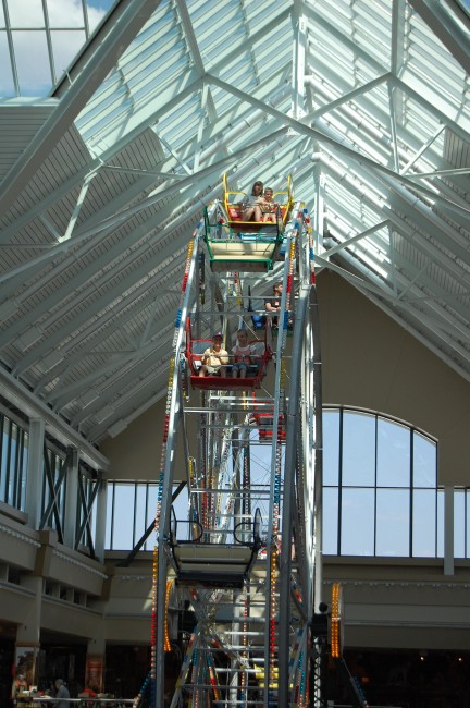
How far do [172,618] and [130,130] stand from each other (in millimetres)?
14904

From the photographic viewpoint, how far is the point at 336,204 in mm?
46781

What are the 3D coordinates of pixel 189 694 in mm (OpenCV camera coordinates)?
(-1127, 8484, 30766)

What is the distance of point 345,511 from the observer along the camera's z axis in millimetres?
54125

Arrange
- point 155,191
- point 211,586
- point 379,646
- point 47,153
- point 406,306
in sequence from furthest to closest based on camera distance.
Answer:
point 379,646
point 406,306
point 155,191
point 47,153
point 211,586

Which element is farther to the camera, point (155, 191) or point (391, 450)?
point (391, 450)

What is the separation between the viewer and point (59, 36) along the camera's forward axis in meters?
27.1

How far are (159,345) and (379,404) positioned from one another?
12.3m

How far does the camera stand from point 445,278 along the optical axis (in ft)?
144

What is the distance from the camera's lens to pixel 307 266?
28.0 metres

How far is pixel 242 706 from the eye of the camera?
104 feet

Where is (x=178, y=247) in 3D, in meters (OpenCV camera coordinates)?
(-1.84, -3.48, 40.47)

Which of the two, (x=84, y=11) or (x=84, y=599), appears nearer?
(x=84, y=11)

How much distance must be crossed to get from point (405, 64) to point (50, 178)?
9845mm

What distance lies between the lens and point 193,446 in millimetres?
55750

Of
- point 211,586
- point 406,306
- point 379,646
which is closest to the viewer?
point 211,586

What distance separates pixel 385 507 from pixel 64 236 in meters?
25.6

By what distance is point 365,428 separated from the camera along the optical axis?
178ft

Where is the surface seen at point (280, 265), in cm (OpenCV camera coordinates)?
(181, -355, 4931)

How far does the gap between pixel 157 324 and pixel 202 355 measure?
21.9m

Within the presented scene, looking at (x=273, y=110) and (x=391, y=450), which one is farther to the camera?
(x=391, y=450)

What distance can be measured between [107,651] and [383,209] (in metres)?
29.5

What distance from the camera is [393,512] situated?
53.8 m
